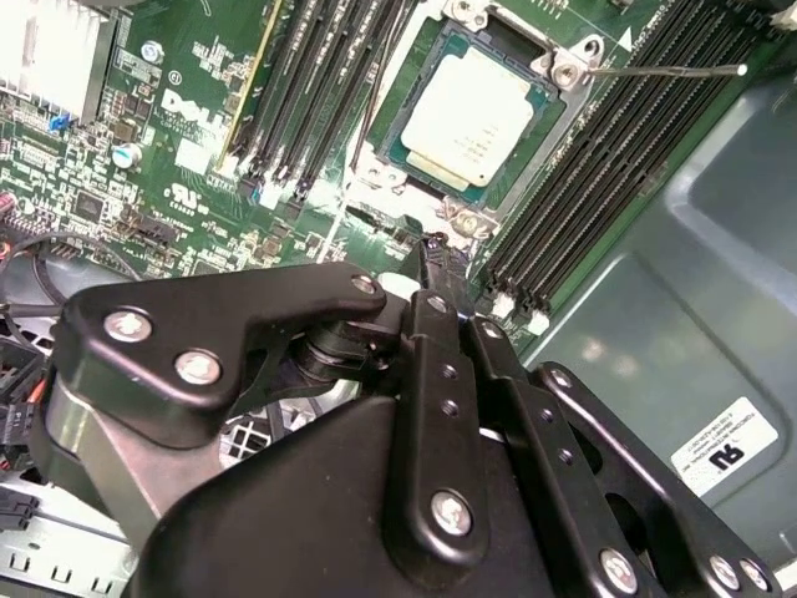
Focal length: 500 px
### Give your best guess for how wide the cpu at (x=467, y=118) is.
0.042 m

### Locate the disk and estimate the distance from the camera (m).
no disk in view

